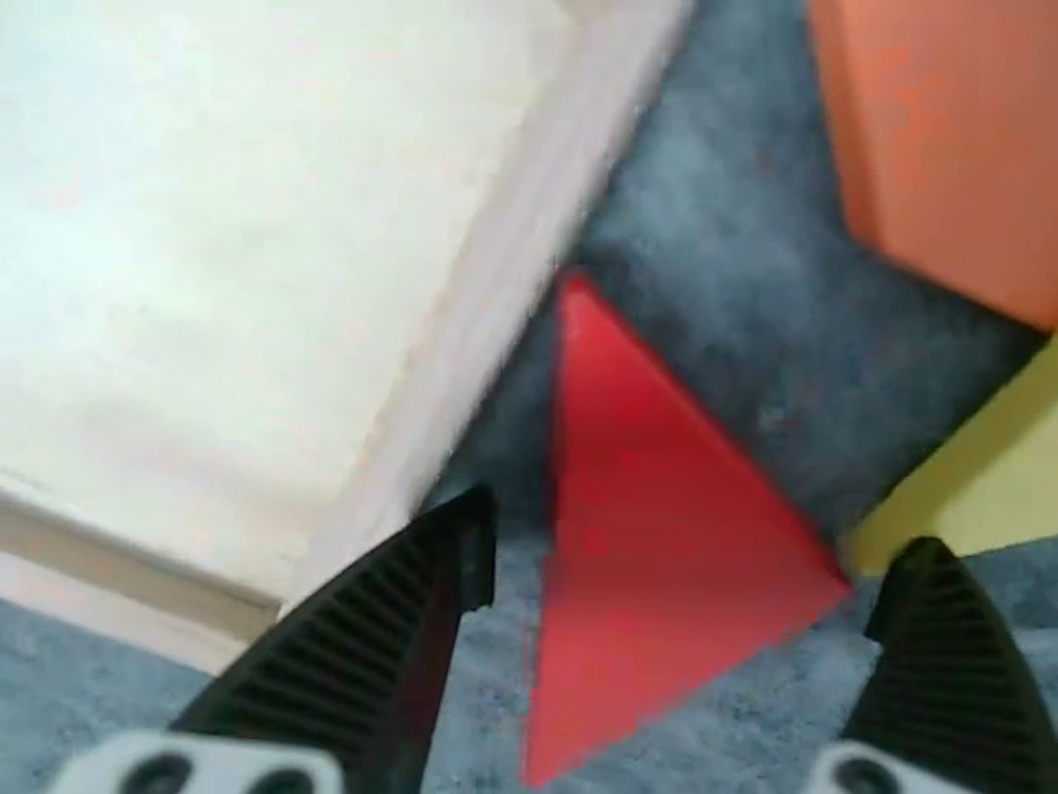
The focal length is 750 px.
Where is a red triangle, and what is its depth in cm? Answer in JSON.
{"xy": [685, 566], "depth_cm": 11.6}
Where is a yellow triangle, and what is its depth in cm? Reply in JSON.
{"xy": [982, 495], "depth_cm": 10.7}
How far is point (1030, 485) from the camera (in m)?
0.105
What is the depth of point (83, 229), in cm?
10.5
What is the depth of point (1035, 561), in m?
0.126
